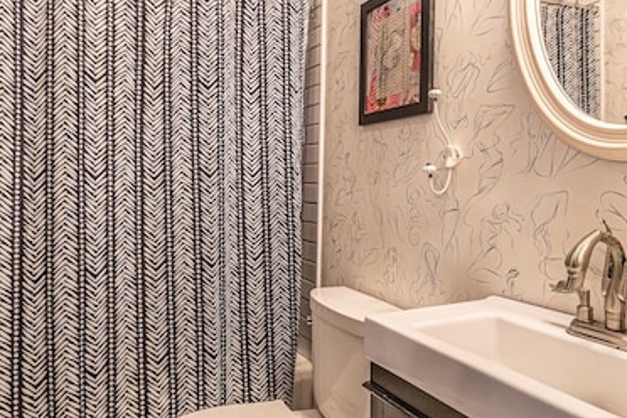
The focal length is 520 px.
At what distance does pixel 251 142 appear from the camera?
173 cm

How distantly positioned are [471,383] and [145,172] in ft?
3.91

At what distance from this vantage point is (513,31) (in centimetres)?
109

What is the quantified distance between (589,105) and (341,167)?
3.04ft

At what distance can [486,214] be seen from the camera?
1177 mm

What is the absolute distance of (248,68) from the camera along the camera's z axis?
173cm

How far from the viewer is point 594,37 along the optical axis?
0.98 m

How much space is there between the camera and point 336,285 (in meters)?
1.79

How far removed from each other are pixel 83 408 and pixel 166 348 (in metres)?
0.28

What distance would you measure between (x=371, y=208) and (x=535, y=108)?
652 mm

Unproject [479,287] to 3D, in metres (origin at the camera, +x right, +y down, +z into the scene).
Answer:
(0.38, 0.18, 1.19)

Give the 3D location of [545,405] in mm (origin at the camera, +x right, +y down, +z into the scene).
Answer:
(257, 219, 574)

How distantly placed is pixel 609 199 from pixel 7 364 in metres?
1.51

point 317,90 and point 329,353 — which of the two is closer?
point 329,353

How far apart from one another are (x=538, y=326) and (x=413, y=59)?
0.79m

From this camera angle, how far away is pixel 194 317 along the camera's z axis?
163cm

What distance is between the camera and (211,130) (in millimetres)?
1664

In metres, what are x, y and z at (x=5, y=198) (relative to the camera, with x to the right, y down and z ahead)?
(-0.84, -0.03, 1.40)

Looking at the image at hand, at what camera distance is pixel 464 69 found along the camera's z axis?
4.12ft

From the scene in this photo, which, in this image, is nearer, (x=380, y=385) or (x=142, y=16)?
(x=380, y=385)

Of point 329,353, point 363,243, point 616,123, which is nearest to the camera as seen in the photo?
point 616,123

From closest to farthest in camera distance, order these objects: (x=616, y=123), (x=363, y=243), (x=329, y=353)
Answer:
(x=616, y=123) < (x=329, y=353) < (x=363, y=243)

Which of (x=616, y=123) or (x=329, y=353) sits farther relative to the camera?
(x=329, y=353)
